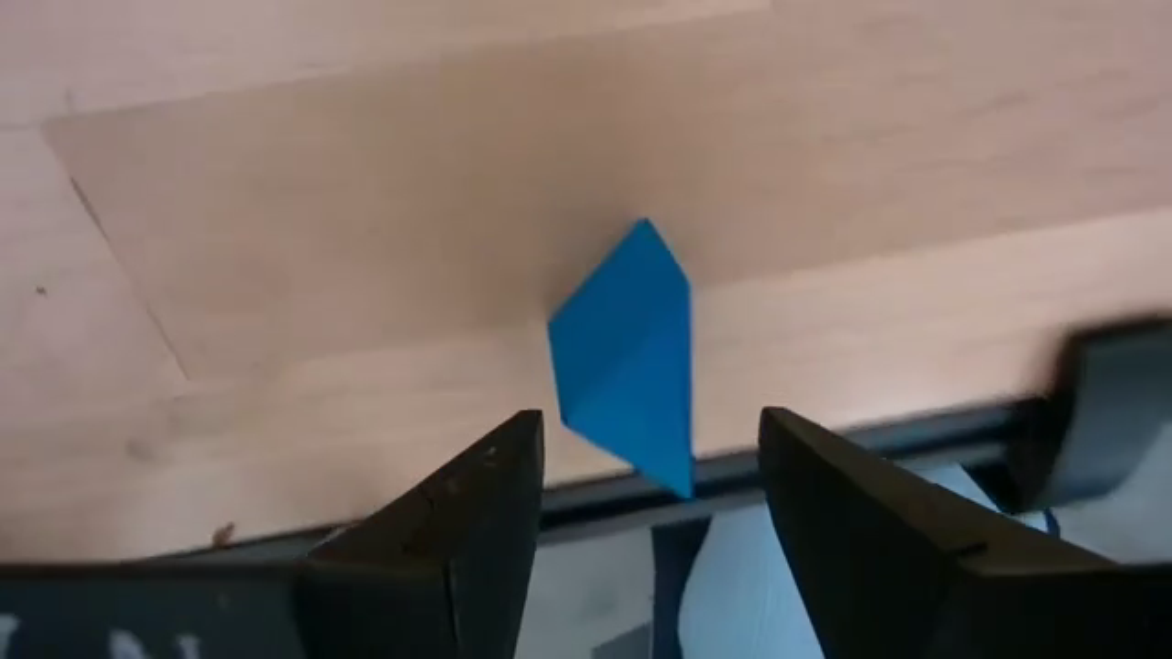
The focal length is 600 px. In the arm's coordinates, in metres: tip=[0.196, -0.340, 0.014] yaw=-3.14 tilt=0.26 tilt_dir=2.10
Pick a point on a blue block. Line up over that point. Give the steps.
Blue block: pixel (619, 326)
Where the gripper would land: (628, 383)
Offset right in the picture ≈ -0.006 m
Offset up in the picture ≈ 0.024 m
Picture right, in the arm's axes = (cos(yaw), sin(yaw)) = (cos(-3.14), sin(-3.14)) = (-1.000, -0.002)
Picture up, in the arm's axes = (-sin(yaw), cos(yaw)) = (0.002, -1.000)
Move = offset right * picture right + offset up * picture up = -0.006 * (-1.000, -0.002) + 0.024 * (0.002, -1.000) = (0.006, -0.024) m
New position = tip + move = (0.196, -0.340) + (0.006, -0.024) = (0.202, -0.364) m
Distance to move = sqrt(0.006^2 + (-0.024)^2) = 0.025 m
Already lined up (within 0.02 m)? 0.025 >= 0.02, so no
